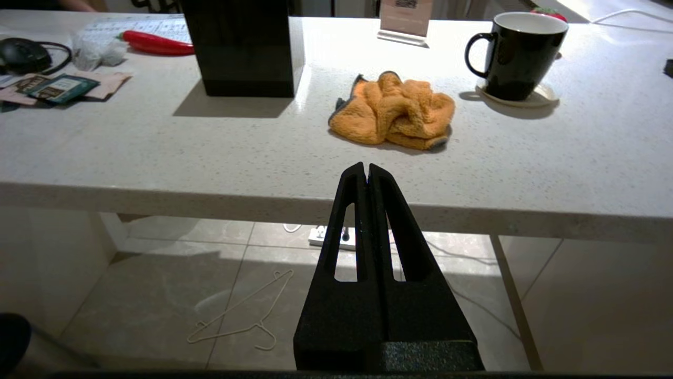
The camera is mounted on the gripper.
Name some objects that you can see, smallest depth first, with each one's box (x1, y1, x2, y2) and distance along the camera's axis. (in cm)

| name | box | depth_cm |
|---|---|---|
| orange cloth | [328, 71, 455, 150] | 39.6 |
| black mug | [465, 12, 568, 101] | 43.7 |
| black box | [181, 0, 304, 97] | 45.4 |
| tea bag packet | [27, 74, 100, 104] | 49.4 |
| white coaster | [476, 79, 559, 108] | 50.6 |
| tea bag packet | [73, 71, 132, 99] | 52.7 |
| clear plastic bag | [71, 33, 128, 71] | 57.1 |
| red chili pepper | [118, 31, 195, 55] | 62.5 |
| sign stand | [377, 0, 433, 48] | 68.1 |

